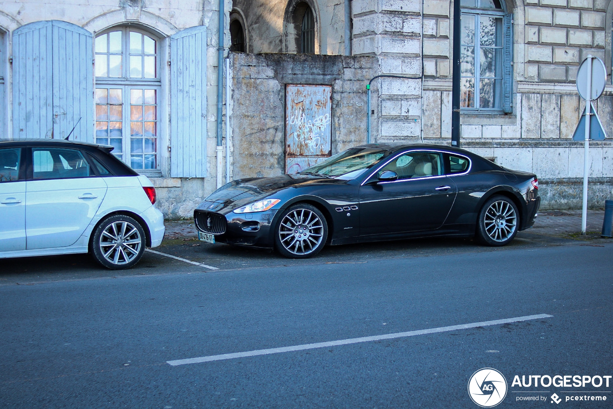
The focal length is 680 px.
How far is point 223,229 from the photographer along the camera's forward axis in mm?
8922

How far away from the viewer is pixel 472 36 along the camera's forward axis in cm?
1603

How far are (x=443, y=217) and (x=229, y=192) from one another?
313 centimetres

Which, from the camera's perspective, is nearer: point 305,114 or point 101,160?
point 101,160

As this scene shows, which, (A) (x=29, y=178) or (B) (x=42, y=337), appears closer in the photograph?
(B) (x=42, y=337)

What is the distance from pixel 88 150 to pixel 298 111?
6.62 meters

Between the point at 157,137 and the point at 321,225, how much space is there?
5656 mm

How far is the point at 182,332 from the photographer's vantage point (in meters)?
5.32

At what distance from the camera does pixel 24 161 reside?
25.1ft

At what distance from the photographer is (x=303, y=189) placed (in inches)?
356

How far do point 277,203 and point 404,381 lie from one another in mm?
4782

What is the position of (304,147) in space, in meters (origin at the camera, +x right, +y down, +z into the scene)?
(-0.03, -1.19, 14.19)

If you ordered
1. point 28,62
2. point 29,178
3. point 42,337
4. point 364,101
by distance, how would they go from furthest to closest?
1. point 364,101
2. point 28,62
3. point 29,178
4. point 42,337

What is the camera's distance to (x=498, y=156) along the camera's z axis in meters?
15.7

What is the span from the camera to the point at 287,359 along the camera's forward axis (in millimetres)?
4680

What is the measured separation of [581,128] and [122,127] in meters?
8.61

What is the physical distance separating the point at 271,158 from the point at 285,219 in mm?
5139

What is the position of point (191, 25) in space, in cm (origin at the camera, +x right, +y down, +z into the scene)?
(-225, -352, 1330)

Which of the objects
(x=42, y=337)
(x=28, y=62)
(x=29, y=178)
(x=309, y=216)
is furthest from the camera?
(x=28, y=62)

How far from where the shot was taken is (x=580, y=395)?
4.16m

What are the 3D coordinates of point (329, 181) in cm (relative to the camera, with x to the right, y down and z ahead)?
(32, -32, 945)

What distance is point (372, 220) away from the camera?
9.39m

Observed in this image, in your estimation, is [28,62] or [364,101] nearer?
[28,62]
